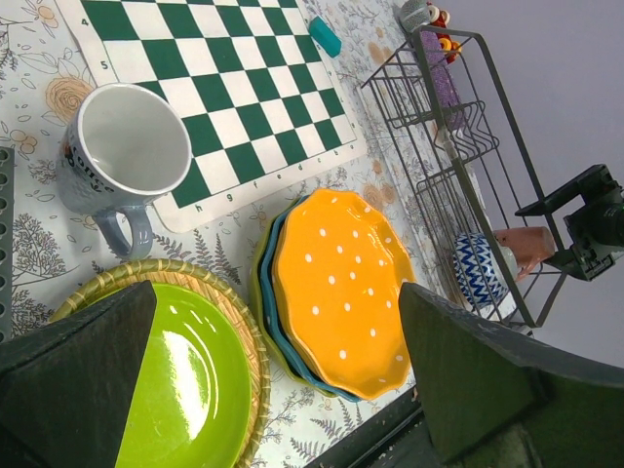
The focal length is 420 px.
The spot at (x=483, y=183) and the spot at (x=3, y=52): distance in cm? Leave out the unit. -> 78.9
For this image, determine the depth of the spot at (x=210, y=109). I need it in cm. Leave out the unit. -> 39.3
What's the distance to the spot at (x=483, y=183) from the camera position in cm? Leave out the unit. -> 84.2
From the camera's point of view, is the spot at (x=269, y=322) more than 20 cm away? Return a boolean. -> True
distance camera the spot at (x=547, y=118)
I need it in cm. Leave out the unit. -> 77.7
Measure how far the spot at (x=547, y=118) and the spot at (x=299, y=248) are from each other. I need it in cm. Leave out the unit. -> 62.9
